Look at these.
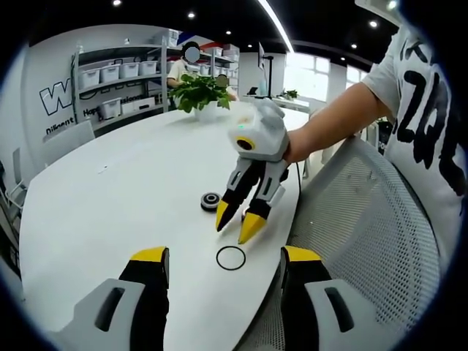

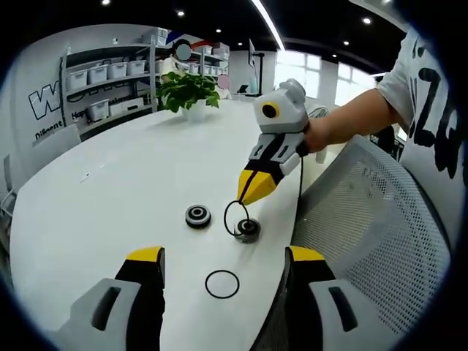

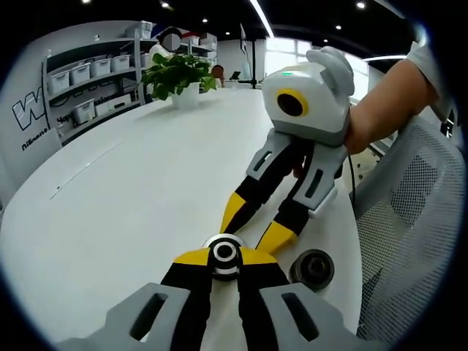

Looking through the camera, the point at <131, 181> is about 0.227 m away.
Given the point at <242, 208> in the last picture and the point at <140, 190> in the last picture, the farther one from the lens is the point at <140, 190> in the last picture.
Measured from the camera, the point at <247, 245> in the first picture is 0.236 m away.
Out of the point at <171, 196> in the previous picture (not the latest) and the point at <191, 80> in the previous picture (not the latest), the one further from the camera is the point at <191, 80> in the previous picture (not the latest).
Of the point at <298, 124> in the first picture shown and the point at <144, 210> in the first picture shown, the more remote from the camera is the point at <298, 124> in the first picture shown.
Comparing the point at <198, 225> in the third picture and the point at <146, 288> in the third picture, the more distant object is the point at <198, 225> in the third picture.
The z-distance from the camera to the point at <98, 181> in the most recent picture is 0.228 m.
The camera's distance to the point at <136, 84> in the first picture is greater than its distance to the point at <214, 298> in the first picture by 1.927 m.
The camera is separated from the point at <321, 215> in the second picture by 0.240 m.
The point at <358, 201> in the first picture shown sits 0.178 m from the camera.
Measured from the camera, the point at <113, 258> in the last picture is 0.118 m away.
